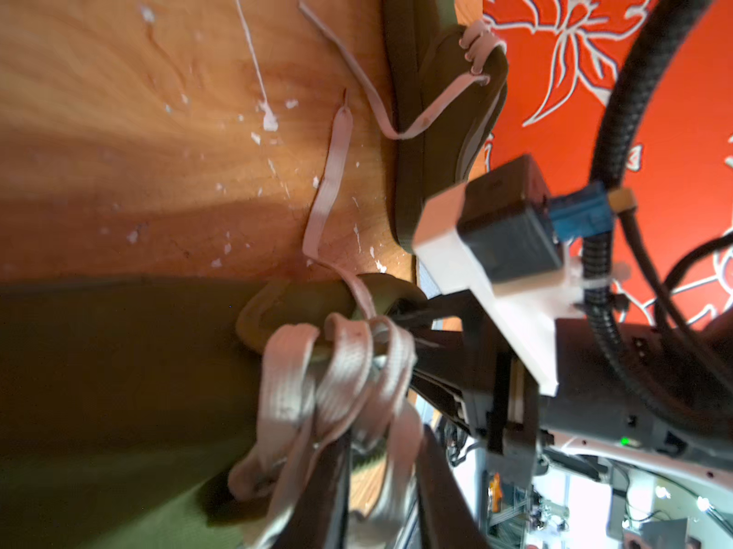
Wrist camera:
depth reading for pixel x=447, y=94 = 20 cm
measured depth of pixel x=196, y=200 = 13 cm
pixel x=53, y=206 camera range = 10 cm
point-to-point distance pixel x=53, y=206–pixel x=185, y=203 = 4 cm
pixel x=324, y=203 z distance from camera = 20 cm
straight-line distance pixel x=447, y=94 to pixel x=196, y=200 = 17 cm
